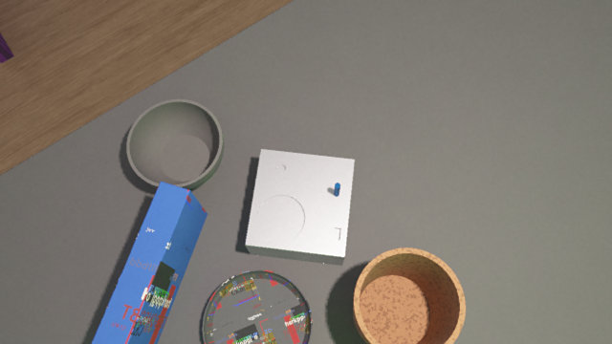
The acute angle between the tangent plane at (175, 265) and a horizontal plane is 90°.
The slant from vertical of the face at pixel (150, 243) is 90°.
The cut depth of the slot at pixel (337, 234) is 6 mm.
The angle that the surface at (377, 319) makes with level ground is 0°.
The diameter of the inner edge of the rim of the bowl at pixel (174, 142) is 95 mm.
